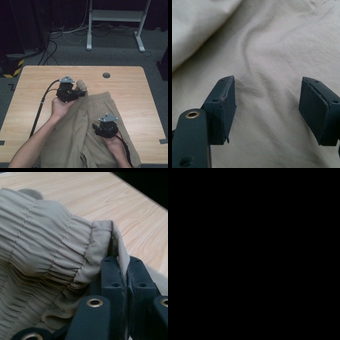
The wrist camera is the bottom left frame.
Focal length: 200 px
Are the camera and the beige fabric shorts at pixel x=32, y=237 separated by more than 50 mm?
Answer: yes
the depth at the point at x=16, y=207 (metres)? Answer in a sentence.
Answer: From the viewpoint of this photo, the point at x=16, y=207 is 0.098 m away.
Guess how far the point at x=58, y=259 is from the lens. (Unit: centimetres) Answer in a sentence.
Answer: The camera sees the point at x=58, y=259 at a depth of 10.0 cm.
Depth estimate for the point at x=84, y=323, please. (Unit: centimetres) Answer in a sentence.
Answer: Relative to the camera, the point at x=84, y=323 sits at a depth of 6.1 cm.
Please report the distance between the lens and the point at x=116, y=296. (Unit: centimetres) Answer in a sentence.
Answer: From the lens, the point at x=116, y=296 is about 7.8 cm away.
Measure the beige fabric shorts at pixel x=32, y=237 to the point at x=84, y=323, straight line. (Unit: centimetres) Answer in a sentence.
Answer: The real-world distance between the beige fabric shorts at pixel x=32, y=237 and the point at x=84, y=323 is approximately 5.3 cm.
